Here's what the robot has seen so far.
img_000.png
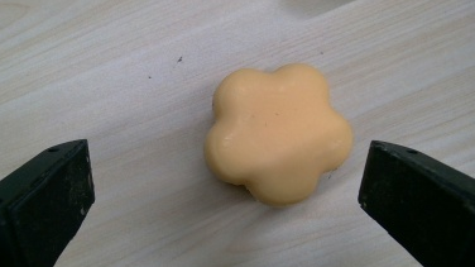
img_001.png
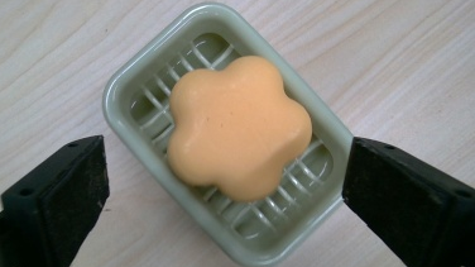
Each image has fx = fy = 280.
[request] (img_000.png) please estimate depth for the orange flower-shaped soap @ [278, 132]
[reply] It's roughly 11.6 cm from the lens.
